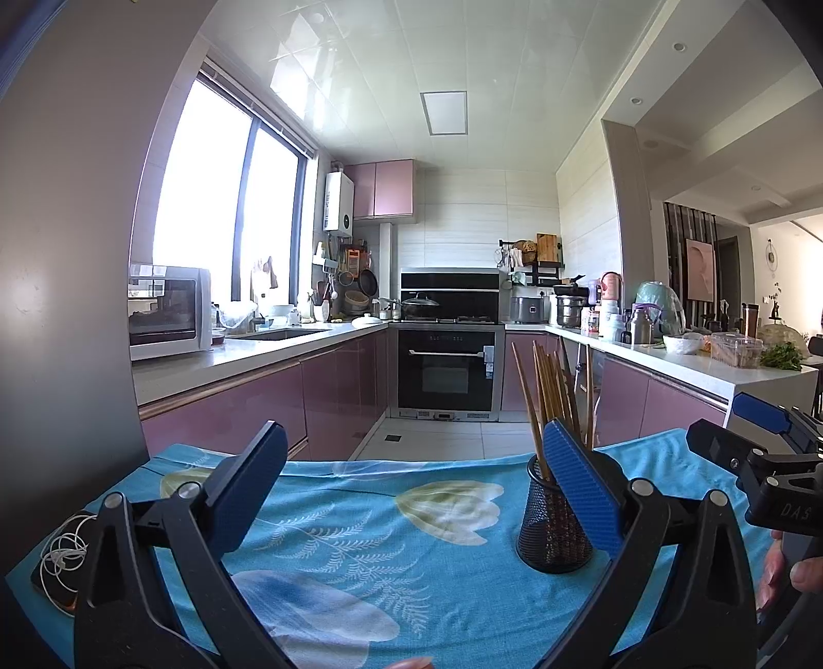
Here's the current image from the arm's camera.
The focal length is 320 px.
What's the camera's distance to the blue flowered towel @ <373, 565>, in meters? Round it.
0.23 meters
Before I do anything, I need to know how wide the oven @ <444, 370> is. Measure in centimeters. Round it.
90 centimeters
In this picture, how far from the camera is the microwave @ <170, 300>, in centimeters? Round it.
68 centimeters
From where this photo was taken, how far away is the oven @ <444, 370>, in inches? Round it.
99 inches
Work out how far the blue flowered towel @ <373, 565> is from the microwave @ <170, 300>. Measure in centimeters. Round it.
83 centimeters
